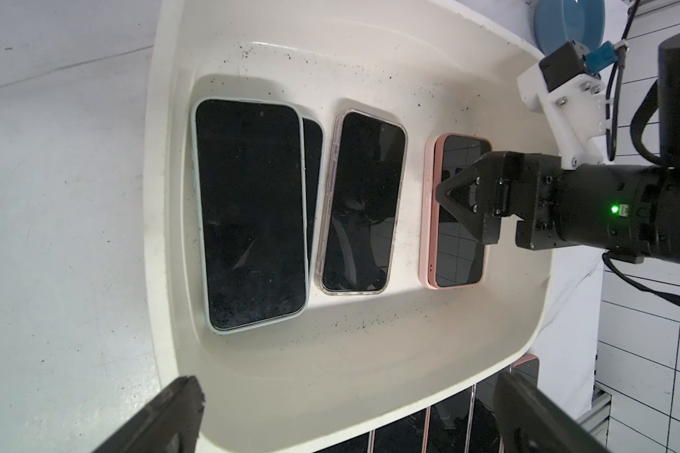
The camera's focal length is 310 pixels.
Which ways, and how much each, should the gripper shift so its fingertips land on the phone at (247, 135)?

left by 6.0 centimetres / up by 3.3 centimetres / forward by 15.0 centimetres

